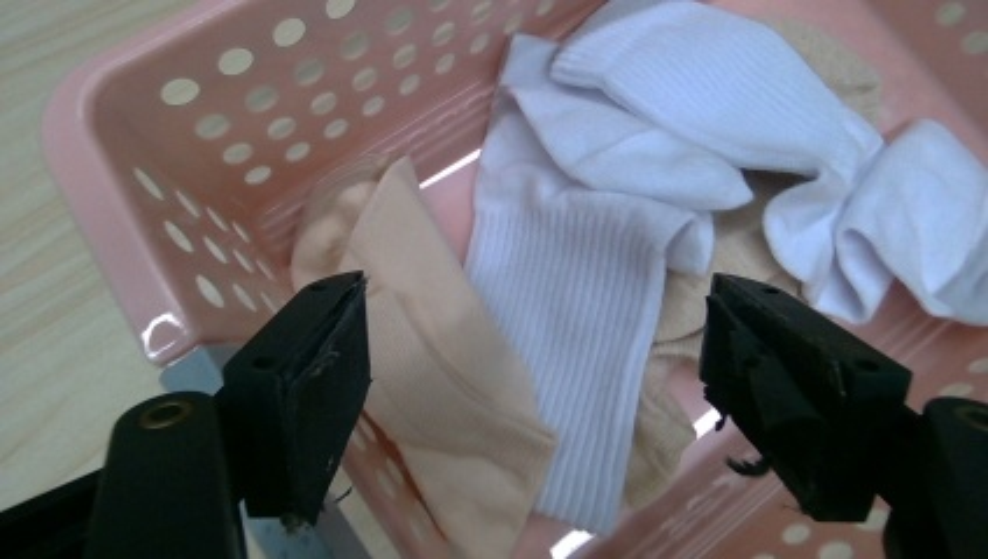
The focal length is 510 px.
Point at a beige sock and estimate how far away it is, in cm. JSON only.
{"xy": [450, 399], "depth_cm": 14.1}
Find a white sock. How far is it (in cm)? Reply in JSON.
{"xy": [574, 243], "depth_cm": 16.6}
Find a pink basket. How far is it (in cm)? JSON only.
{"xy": [266, 89], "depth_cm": 13.9}
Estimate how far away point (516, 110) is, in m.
0.187
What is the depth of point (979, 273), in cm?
18.9
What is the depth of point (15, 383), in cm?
17.2
